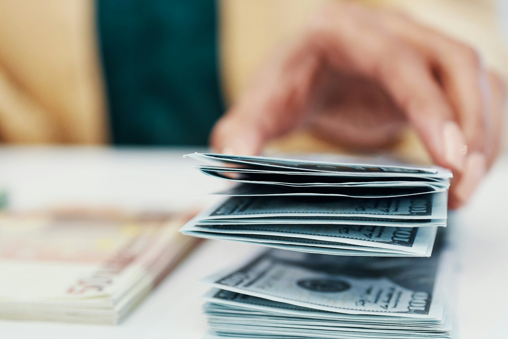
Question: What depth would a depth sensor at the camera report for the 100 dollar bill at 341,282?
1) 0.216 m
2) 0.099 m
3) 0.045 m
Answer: 1

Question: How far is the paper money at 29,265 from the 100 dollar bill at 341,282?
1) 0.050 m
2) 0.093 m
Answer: 2

